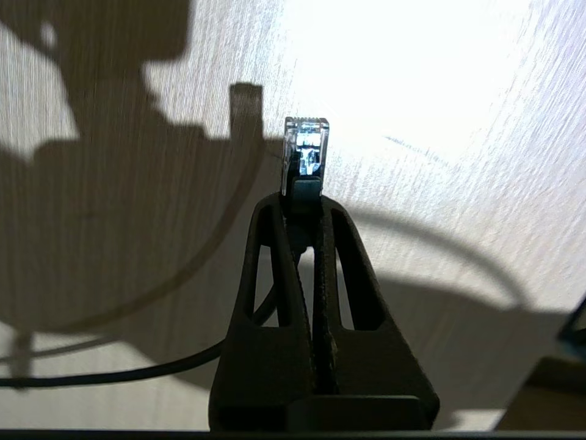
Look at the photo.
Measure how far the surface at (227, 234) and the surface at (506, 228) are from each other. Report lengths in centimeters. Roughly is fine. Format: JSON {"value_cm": 13}
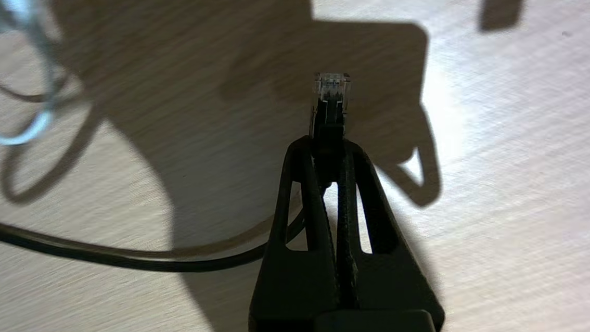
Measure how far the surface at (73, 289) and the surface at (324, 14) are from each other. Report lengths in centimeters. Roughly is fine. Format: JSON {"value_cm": 20}
